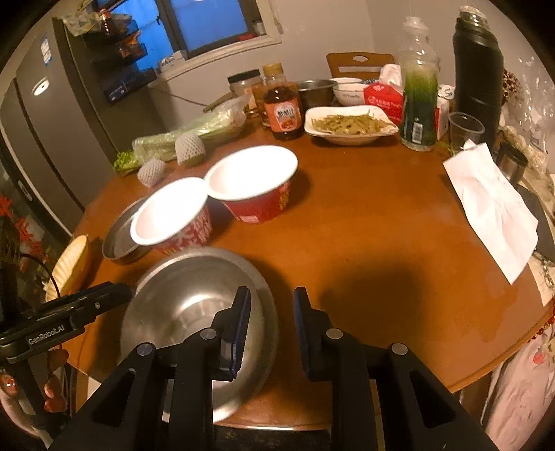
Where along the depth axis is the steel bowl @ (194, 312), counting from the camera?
Approx. 19 cm.
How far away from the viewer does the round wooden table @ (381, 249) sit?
Approx. 19 cm.
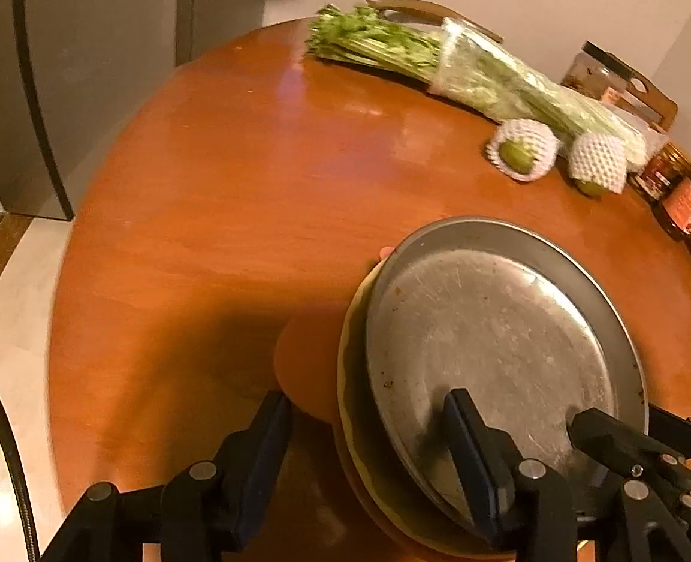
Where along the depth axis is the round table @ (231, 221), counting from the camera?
Approx. 19 cm.
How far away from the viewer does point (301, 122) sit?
Approx. 26 cm.
